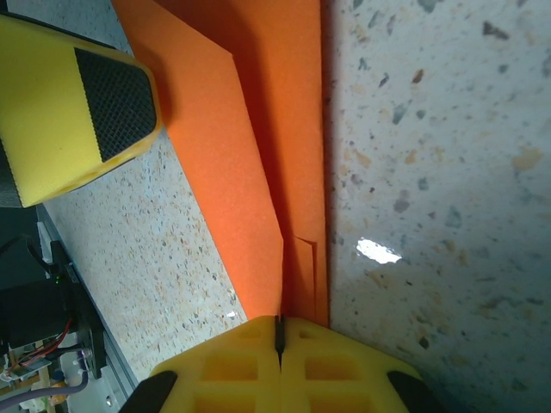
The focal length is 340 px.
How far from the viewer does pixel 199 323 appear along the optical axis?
14.4cm

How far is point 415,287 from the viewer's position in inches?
2.55

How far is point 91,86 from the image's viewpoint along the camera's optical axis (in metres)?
0.085

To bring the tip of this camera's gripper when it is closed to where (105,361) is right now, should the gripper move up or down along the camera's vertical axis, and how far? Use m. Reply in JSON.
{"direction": "down", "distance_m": 0.113}

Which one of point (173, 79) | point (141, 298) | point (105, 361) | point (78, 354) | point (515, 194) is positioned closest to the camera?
point (515, 194)

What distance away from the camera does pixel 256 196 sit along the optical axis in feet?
0.299

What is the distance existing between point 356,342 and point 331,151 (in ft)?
0.139

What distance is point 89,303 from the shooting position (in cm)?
33.3

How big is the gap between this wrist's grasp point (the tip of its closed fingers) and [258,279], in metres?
0.017

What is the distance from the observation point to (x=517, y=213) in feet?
0.164

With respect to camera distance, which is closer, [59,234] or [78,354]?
[78,354]

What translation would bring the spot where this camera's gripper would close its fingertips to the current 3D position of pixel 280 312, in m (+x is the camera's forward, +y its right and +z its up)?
(-0.004, 0.000, 0.007)

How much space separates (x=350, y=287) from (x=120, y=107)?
0.072m

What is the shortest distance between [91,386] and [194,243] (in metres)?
0.381

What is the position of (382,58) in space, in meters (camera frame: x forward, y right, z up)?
(0.062, 0.020, 0.028)

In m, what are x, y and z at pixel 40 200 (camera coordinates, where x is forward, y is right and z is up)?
(0.105, -0.074, 0.003)

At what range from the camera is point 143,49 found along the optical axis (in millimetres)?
97

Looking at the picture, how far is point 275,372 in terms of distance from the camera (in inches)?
2.44

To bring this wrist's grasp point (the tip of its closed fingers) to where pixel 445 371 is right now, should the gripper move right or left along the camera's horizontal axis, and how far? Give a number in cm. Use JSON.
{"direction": "right", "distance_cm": 3.0}

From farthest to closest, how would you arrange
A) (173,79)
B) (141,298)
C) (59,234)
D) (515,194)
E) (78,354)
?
(59,234), (78,354), (141,298), (173,79), (515,194)

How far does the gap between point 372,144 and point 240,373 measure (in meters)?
0.055

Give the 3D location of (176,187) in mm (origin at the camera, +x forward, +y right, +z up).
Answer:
(139, -41, 9)

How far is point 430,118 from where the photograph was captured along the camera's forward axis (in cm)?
5.8

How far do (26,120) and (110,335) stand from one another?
0.249 meters

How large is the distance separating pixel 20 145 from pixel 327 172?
88mm

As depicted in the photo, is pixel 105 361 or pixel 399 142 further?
pixel 105 361
